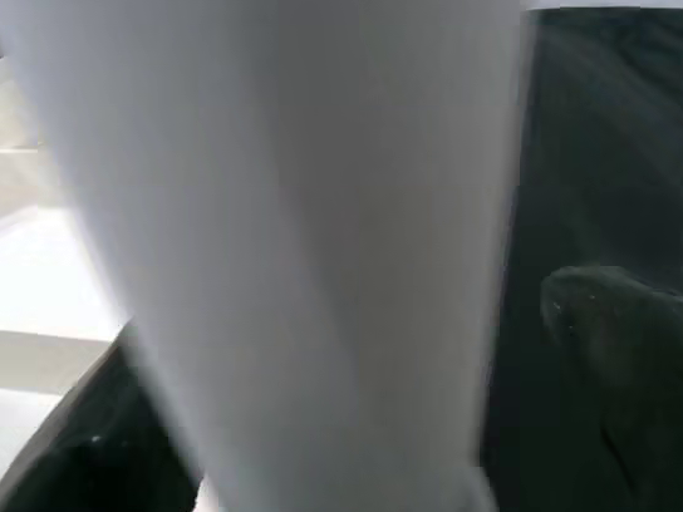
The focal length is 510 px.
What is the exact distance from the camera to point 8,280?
25.3 cm

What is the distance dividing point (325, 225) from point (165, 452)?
1.53 inches

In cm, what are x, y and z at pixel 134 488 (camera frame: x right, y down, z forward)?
(-2.6, 2.9, 6.5)

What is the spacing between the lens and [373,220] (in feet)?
0.177

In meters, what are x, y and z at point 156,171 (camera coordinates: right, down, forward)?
(-0.019, -0.009, 0.052)

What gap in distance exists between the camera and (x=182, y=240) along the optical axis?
0.055 metres

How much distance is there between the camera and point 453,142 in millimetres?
60

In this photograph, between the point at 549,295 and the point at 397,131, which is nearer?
the point at 397,131

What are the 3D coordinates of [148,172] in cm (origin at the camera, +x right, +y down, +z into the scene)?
(-2.0, -0.9, 5.3)

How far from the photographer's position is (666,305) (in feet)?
0.228

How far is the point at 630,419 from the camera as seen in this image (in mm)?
70

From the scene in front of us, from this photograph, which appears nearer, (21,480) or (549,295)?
(21,480)

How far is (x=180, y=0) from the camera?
0.145 feet

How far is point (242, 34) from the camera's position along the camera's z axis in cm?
4.5

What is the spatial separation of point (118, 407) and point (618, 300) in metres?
0.073

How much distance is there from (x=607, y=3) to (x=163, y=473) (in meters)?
0.533

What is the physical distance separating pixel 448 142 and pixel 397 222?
1.2 centimetres

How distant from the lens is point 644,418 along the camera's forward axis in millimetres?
68

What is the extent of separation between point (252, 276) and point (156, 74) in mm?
22

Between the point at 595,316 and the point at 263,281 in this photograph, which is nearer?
the point at 263,281

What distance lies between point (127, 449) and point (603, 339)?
0.228 feet
